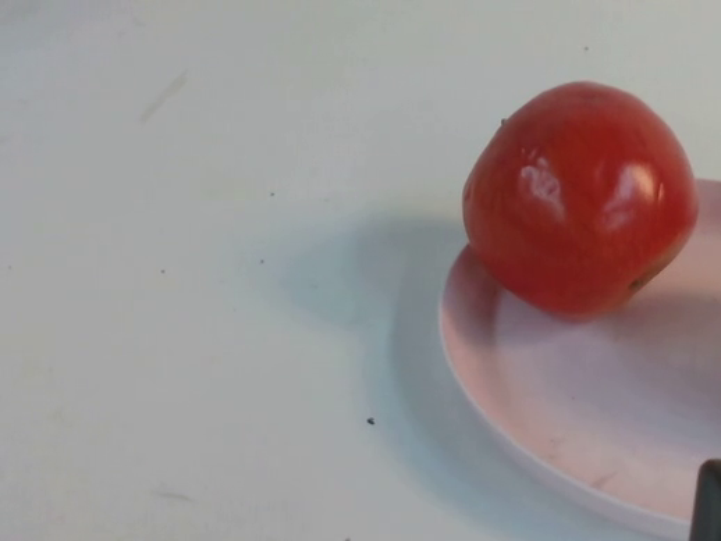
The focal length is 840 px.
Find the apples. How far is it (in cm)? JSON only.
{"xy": [582, 198], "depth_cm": 27.4}
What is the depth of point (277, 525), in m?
0.259
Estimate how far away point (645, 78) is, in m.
0.490
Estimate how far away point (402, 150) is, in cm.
43.0
